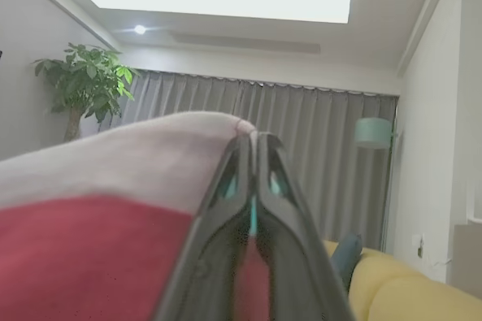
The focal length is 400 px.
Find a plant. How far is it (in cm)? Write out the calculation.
Location: (89, 75)
Edge pixels: (69, 44), (105, 116)
Span in the image = √((105 - 69)² + (116 - 44)²) = 80 px
Physical span ≈ 73.0 cm
Distance from the camera = focal length × physical span / span in the image = 400 × 73.0 / 80 = 365.0 cm
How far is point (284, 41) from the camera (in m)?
3.923
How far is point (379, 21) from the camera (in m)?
3.276
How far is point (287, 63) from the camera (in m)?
4.107
